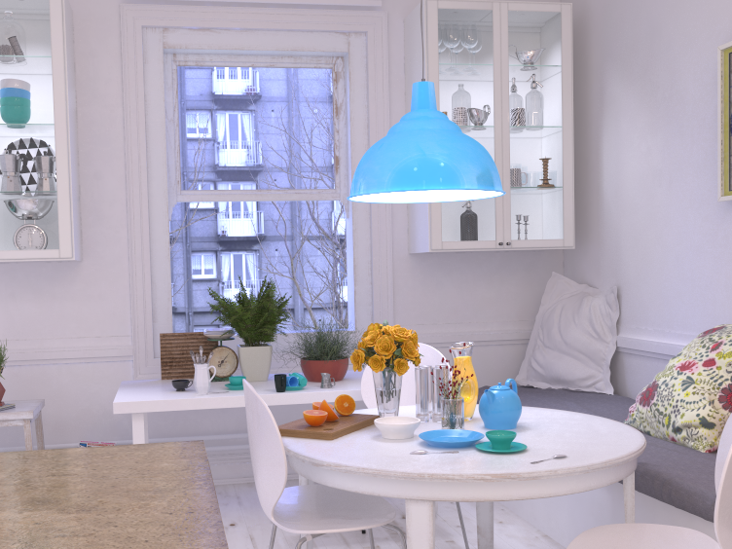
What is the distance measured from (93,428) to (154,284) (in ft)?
2.75

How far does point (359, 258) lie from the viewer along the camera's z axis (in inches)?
193

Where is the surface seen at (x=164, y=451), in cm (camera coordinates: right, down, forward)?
(-36, 32, 153)

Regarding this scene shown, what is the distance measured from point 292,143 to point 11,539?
4.06 meters

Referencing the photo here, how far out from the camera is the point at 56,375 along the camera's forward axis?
177 inches

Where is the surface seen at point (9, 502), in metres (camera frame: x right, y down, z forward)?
(-0.51, 0.32, 1.19)

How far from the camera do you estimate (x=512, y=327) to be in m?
5.08

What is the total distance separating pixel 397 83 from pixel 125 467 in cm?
383

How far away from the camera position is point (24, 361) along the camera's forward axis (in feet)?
14.6

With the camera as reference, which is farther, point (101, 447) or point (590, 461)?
point (590, 461)

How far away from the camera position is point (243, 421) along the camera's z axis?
4726 mm

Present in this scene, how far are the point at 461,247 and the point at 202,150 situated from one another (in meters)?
1.54

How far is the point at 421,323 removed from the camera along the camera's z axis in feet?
16.3

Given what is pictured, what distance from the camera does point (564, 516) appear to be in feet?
11.6

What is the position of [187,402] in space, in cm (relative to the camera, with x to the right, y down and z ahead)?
(-77, 55, 366)

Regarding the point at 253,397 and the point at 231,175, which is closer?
the point at 253,397

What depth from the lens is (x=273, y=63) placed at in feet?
16.1

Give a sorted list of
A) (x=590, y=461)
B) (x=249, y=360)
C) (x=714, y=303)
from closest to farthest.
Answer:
(x=590, y=461) → (x=714, y=303) → (x=249, y=360)

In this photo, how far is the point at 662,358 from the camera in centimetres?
415

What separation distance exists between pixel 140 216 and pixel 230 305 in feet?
2.96

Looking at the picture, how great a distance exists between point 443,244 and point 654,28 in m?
1.43

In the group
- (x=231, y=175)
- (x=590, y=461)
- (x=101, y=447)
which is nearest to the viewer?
(x=101, y=447)
